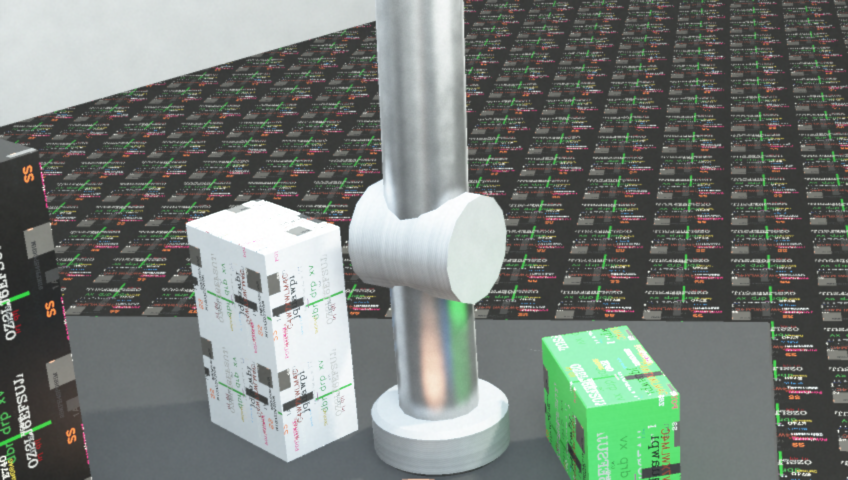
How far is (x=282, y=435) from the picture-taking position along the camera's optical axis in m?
1.160

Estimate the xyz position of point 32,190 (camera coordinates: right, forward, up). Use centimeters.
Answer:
(-23.0, 95.5, 2.9)

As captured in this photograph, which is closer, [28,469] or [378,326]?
[28,469]

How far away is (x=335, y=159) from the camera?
3852 mm

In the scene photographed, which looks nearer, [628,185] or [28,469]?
[28,469]

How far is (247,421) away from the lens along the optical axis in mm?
1192

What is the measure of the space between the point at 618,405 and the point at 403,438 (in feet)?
0.535

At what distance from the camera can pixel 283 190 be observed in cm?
366.7

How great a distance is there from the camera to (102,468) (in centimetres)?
117.8

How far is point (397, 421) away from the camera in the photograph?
3.737ft

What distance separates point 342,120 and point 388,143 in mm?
3082

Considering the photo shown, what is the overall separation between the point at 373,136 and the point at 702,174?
2.818 feet

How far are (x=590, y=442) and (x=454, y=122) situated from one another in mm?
227

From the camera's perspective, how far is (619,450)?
1.060m

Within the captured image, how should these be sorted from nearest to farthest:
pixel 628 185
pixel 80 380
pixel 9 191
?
pixel 9 191
pixel 80 380
pixel 628 185

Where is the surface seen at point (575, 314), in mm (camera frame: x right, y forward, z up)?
(272, 2920, -134)

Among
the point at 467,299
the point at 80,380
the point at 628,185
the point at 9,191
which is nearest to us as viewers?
the point at 9,191

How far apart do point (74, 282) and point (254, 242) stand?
218.1cm

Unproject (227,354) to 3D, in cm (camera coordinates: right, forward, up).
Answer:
(-14.3, 118.6, -8.4)

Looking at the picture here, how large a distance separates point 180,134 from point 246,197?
22.23 inches

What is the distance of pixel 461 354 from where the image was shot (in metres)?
1.125

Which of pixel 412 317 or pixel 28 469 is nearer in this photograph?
pixel 28 469

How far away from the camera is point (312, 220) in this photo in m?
1.163
